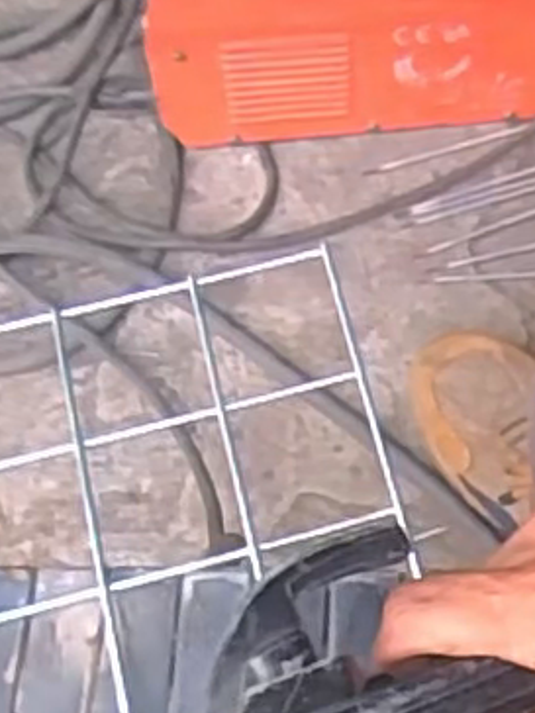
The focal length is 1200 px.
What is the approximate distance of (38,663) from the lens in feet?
1.350

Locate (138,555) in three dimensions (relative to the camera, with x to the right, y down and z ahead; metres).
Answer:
(-0.088, 0.138, 0.834)

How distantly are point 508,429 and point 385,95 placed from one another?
0.301m

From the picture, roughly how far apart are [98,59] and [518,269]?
0.396 metres

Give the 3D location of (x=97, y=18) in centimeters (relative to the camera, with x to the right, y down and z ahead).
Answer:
(-13.8, -27.8, 103.3)

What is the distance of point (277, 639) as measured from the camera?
1.014ft

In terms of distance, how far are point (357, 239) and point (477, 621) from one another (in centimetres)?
63.6

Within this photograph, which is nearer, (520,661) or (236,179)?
(520,661)

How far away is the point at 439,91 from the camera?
92.6cm

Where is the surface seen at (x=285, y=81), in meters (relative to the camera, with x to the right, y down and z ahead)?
(0.015, -0.203, 0.904)

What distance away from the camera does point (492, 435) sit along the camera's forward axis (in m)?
0.773

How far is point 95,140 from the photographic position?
3.263ft

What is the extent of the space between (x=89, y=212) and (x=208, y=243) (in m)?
0.102

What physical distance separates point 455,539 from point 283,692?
535 millimetres

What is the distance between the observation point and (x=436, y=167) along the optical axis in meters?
0.951

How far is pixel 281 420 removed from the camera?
0.867m

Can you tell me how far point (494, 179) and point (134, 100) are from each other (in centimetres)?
29.2

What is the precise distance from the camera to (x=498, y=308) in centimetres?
89.0

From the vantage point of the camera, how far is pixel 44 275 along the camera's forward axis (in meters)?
0.945
